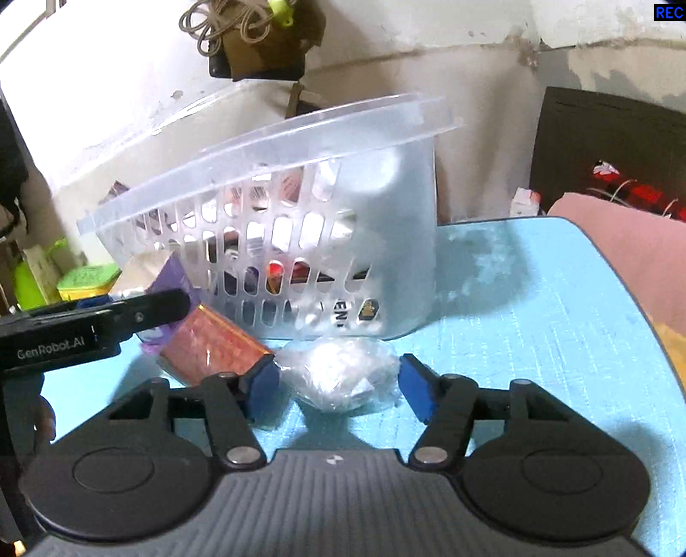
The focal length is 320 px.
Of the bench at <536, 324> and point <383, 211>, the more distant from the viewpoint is the bench at <536, 324>.
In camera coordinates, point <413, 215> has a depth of 14.6 cm.
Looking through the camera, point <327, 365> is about 12.6 cm away.
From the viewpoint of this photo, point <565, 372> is 12.7 cm away.
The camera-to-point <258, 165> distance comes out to 11.9 cm.
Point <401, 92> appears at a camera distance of 80.0 cm.
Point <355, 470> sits 5.3 cm from the camera.
